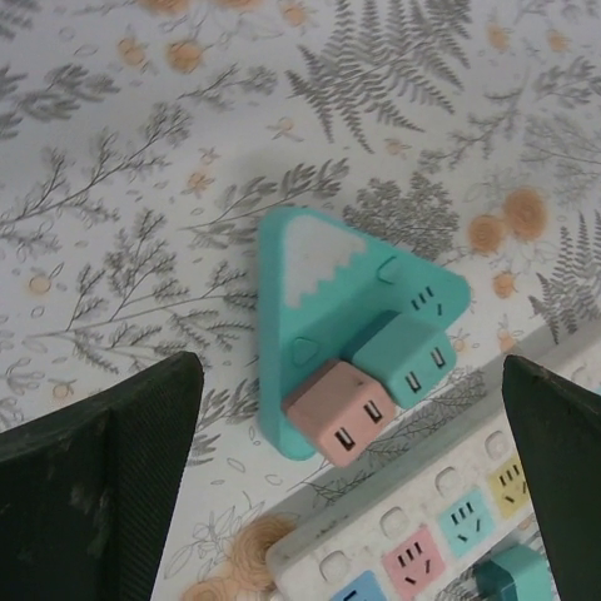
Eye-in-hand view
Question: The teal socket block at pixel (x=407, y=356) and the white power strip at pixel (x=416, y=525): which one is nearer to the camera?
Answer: the teal socket block

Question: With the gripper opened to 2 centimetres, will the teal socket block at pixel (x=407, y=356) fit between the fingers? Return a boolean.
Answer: false

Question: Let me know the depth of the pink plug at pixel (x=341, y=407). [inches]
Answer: about 8.8 inches

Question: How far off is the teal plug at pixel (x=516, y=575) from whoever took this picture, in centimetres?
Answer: about 32.9 centimetres

